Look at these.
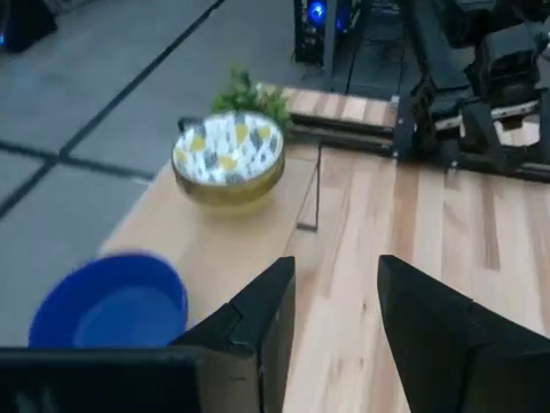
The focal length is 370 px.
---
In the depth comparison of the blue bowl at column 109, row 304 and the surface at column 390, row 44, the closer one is the blue bowl at column 109, row 304.
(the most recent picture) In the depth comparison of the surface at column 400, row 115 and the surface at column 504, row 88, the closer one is the surface at column 504, row 88.
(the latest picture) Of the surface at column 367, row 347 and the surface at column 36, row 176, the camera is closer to the surface at column 367, row 347.
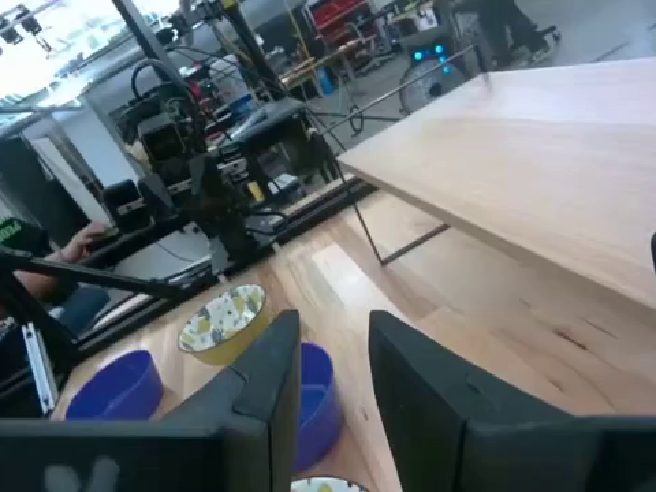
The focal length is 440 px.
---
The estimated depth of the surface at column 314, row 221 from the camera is 77.3 cm.
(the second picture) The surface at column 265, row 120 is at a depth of 119.2 cm.
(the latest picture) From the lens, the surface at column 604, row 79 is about 32.4 cm away.
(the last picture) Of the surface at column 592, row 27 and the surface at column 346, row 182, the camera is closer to the surface at column 346, row 182.
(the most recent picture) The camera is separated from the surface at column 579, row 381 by 30.5 cm.
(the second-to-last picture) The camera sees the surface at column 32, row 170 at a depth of 190.7 cm.
